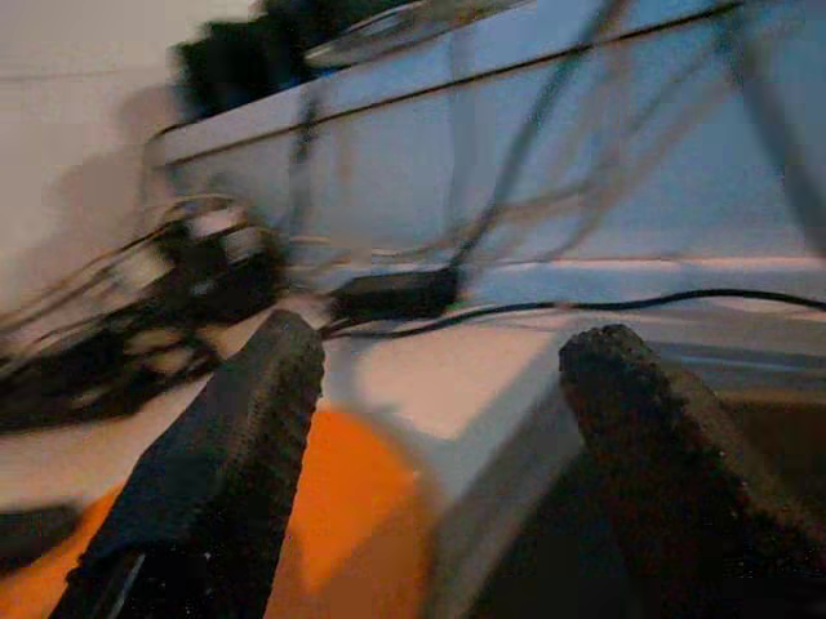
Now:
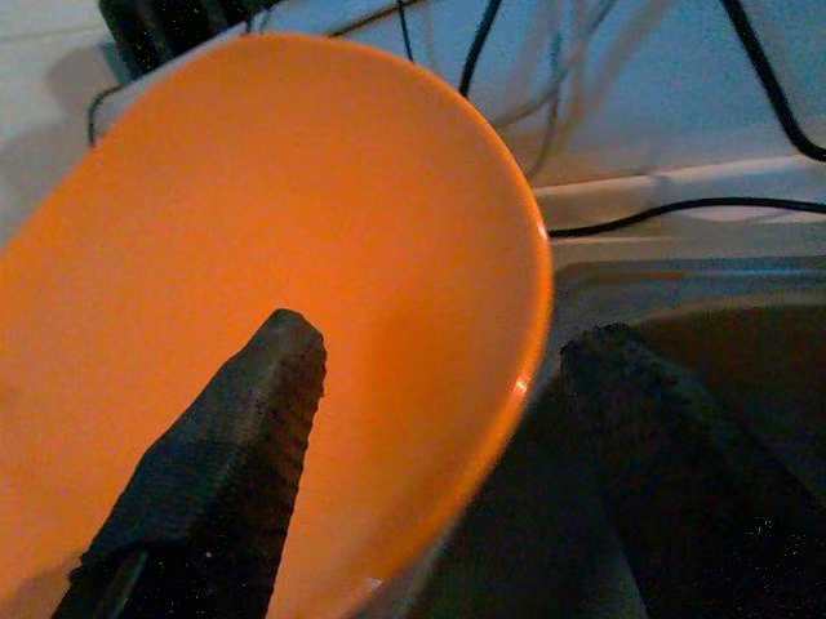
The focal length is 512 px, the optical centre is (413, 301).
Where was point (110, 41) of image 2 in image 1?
[181, 83]
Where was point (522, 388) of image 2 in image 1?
moved
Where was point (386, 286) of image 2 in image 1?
moved
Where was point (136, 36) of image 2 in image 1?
[201, 86]
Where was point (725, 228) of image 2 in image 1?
[748, 320]
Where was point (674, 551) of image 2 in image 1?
on the gripper
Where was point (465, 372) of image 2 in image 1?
moved
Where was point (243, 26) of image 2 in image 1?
[304, 90]
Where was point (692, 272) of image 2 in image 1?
[713, 361]
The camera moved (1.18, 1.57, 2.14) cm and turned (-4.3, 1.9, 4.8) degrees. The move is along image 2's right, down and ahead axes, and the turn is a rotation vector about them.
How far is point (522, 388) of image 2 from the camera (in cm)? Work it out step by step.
Match in image 1: it moved, so can't triangulate
Depth ≈ 10.6 cm
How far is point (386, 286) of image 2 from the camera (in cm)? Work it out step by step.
Match in image 1: it moved, so can't triangulate
Depth ≈ 15.6 cm
